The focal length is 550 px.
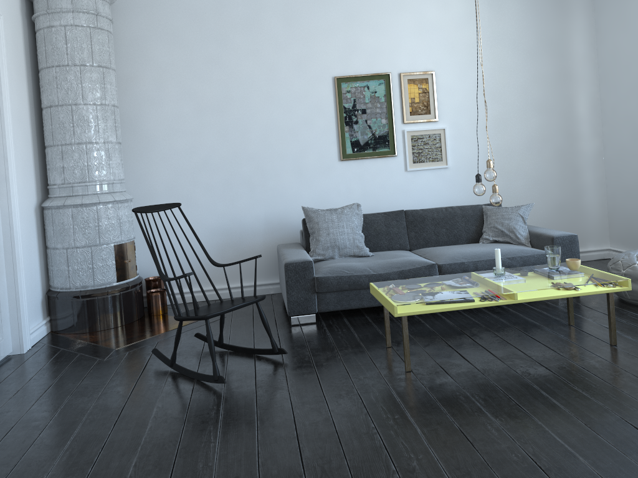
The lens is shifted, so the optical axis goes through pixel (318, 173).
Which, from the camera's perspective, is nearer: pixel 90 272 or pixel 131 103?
pixel 90 272

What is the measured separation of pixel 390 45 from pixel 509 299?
3.03 meters

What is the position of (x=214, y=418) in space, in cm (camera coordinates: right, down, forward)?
(-51, 119, 266)

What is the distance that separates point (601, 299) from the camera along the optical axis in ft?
13.8

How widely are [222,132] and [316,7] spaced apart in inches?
59.1

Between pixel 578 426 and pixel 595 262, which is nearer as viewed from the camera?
pixel 578 426

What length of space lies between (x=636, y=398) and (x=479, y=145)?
323 centimetres

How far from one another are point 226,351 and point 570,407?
2093mm

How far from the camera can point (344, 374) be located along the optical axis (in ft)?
10.1

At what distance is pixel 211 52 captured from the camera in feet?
16.9

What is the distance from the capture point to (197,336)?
3.79m

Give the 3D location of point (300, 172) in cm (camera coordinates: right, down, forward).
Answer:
(-18, -2, 526)

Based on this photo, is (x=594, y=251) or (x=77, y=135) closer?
(x=77, y=135)

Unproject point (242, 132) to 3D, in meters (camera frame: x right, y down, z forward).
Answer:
(-0.72, -0.39, 5.19)

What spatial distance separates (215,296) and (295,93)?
206 centimetres

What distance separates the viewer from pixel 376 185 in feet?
17.6

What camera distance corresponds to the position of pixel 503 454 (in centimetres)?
215

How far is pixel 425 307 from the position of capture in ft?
10.0

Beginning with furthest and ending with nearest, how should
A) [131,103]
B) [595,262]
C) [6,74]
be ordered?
[595,262] > [131,103] > [6,74]

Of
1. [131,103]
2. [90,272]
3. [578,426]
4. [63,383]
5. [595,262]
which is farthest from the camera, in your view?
[595,262]

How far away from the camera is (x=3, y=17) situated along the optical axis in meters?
4.02

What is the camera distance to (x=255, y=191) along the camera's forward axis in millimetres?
5205

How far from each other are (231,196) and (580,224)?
3553 mm
